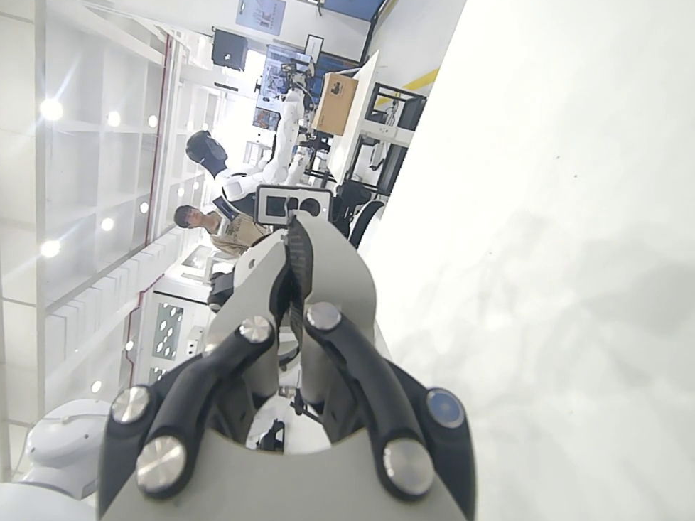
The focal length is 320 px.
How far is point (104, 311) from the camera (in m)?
4.65
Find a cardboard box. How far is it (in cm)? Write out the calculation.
Pixel: (340, 89)
Edges: (326, 131), (342, 75)
Apparent span = sqrt((342 - 326)^2 + (131 - 75)^2) = 58 px
Physical span: about 29.9 cm
Distance from the camera = focal length * physical span / apparent span = 320 * 29.9 / 58 = 165.0 cm
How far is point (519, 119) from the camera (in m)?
0.30
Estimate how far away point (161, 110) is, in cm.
500.7
